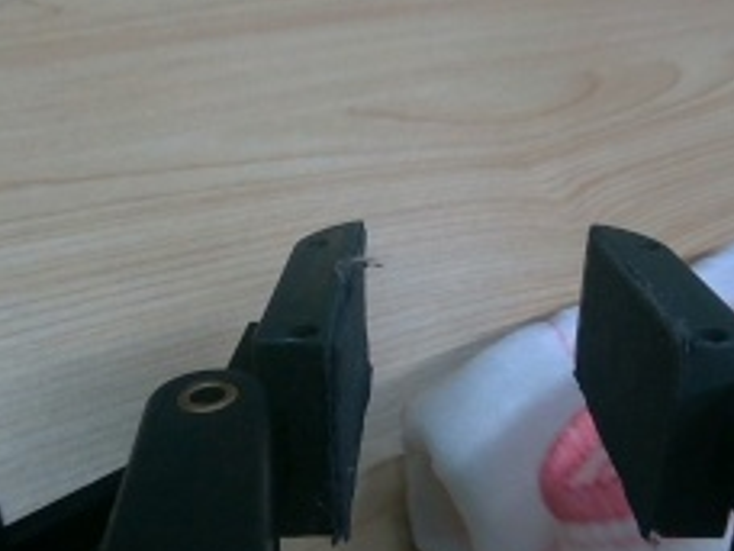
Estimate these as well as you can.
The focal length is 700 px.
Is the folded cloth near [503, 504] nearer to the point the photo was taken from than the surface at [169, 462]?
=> No.
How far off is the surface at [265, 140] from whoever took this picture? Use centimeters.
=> Roughly 19.5 centimeters.
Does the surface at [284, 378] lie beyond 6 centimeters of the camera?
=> Yes.
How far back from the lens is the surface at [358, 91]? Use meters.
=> Roughly 0.214 meters.
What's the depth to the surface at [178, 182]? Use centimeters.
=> Roughly 18.0 centimeters.
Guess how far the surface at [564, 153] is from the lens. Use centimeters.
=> Roughly 22.1 centimeters.
